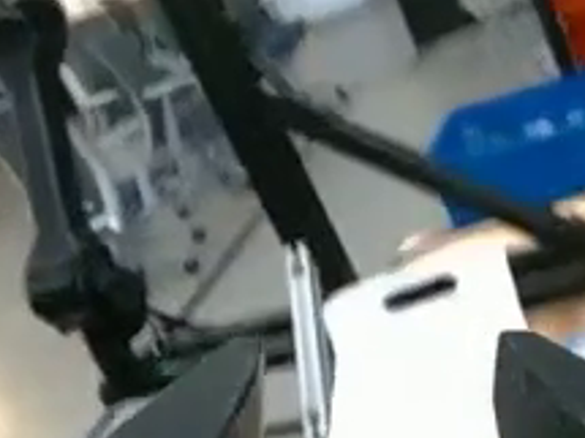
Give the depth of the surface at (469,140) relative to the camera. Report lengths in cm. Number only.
259.5
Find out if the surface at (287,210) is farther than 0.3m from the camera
yes
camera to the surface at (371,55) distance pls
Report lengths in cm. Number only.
489.7
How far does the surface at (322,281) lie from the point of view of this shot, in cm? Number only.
71.3
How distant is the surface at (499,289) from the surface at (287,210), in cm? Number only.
18.5
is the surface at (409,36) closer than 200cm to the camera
no
